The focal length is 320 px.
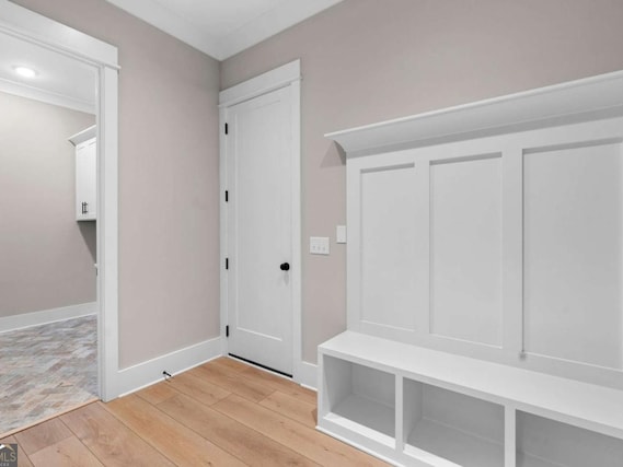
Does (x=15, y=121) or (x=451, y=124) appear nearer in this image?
(x=451, y=124)

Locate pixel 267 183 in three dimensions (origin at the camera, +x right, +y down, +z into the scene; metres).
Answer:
(-0.36, -0.40, 2.58)

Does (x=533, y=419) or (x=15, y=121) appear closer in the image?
(x=533, y=419)

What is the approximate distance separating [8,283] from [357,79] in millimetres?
4317

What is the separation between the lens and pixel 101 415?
1.96 metres

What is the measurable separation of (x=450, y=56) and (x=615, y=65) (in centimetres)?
70

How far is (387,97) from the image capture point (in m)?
2.02

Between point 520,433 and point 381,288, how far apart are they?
95 centimetres

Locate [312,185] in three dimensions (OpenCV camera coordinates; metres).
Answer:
(0.00, -0.34, 2.31)

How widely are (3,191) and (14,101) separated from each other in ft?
3.45

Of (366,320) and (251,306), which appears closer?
(366,320)

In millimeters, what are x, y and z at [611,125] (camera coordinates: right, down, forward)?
(1247, -452, 1405)

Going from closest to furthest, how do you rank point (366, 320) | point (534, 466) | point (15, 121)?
point (534, 466)
point (366, 320)
point (15, 121)

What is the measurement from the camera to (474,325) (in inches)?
67.6

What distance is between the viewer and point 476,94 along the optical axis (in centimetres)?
174

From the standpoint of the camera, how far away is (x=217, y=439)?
176cm

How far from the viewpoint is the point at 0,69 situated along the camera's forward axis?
10.6ft

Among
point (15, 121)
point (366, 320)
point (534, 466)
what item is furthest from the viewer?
point (15, 121)

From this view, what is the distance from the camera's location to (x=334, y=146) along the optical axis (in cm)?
221

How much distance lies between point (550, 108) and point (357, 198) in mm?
1029

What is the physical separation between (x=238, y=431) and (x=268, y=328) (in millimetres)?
860

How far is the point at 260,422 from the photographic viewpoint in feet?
6.29

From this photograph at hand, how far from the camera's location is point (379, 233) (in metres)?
2.02
